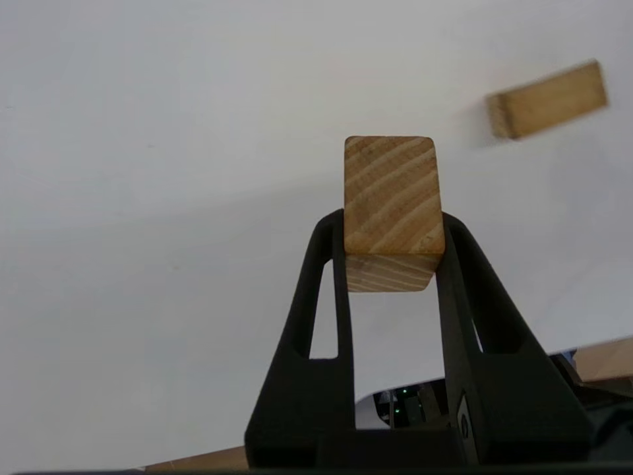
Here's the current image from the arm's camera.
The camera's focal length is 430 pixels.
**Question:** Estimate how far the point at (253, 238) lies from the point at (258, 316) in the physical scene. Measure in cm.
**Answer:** roughly 6 centimeters

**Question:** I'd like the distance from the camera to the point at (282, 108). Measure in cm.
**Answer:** roughly 30 centimeters

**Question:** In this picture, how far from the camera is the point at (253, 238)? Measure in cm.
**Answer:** roughly 32 centimeters

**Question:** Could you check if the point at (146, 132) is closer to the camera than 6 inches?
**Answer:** no

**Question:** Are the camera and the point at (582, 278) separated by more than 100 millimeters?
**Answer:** yes

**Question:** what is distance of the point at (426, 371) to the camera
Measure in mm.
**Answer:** roughly 341 millimeters

